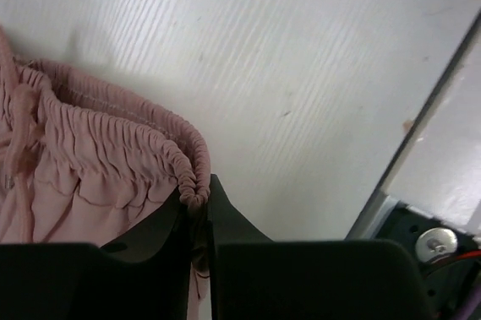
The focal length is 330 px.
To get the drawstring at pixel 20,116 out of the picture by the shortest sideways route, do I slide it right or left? left
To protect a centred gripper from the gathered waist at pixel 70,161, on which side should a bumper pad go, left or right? left
